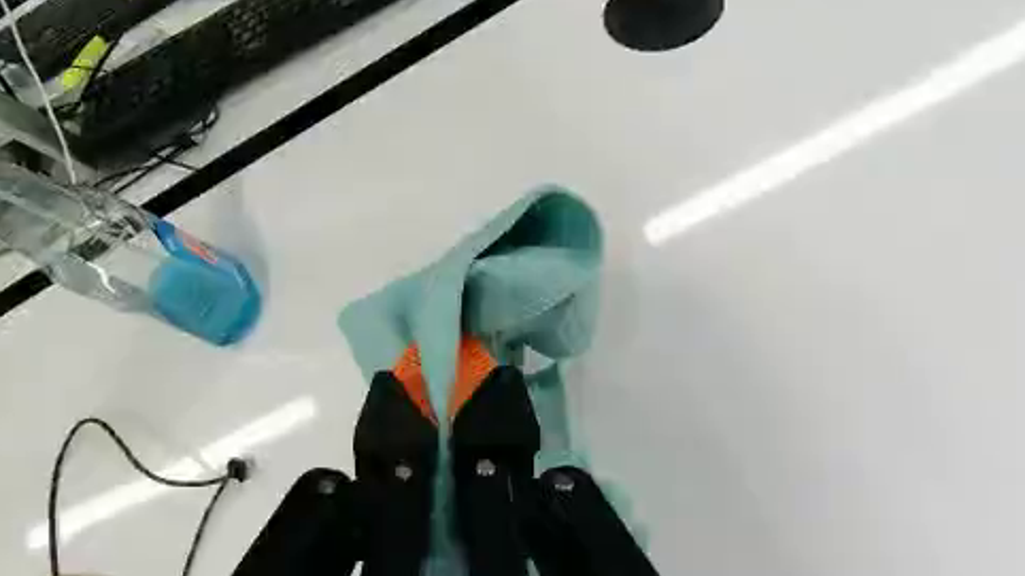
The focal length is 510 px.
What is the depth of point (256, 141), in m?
0.509
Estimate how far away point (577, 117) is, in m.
0.400
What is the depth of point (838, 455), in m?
0.264
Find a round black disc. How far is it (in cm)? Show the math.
Position in the image: (664, 7)
Edges: (605, 8), (721, 8)
Size in pixels = 721 - 605 = 116 px
True size ≈ 8.9 cm
Depth = focal length * true size / size in pixels = 510 * 8.9 / 116 = 39.1 cm
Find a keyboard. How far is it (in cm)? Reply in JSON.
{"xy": [145, 103], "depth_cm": 52.6}
